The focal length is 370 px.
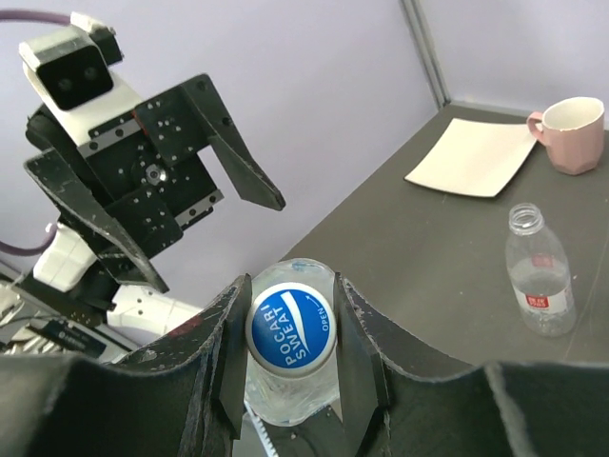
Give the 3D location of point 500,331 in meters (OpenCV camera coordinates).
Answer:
(0.291, 0.148, 0.548)

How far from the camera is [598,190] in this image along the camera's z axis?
0.61 metres

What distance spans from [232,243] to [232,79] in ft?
1.20

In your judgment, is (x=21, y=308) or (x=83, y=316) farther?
(x=21, y=308)

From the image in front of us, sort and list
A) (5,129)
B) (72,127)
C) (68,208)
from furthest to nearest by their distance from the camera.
(5,129) → (72,127) → (68,208)

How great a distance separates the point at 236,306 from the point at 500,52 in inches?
35.70

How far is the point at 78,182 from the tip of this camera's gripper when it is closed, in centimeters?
17.6

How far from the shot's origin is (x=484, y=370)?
0.04 meters

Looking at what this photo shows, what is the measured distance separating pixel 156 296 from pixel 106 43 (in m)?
0.42

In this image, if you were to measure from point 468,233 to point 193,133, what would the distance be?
56.6 cm

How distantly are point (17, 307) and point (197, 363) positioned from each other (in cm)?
84.0

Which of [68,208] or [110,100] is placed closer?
[68,208]

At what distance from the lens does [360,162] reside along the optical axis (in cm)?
98.2

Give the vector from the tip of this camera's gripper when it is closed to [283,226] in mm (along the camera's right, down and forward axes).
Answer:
(-50, -34, 788)

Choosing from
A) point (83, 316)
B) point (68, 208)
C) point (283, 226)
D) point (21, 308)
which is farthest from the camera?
point (283, 226)

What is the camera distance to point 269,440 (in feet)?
2.03

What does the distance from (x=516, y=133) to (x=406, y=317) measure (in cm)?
45.4

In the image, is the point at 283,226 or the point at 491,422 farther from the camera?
the point at 283,226

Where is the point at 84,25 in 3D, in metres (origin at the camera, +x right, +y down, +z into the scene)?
(-0.148, -0.139, 0.248)

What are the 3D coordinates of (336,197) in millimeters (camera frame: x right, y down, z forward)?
(85, -90, 989)

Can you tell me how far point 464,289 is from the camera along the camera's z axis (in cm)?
62.0

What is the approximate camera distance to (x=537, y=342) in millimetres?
514

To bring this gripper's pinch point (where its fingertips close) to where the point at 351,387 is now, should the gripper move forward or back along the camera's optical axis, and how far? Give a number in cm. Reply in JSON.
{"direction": "back", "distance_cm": 5.1}

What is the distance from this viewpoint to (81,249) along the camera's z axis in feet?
1.50

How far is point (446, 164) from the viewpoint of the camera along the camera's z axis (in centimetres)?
81.6

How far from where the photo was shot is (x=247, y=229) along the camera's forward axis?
90.3 cm

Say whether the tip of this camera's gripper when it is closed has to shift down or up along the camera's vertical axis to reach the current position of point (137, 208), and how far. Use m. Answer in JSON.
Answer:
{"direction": "up", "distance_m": 0.037}
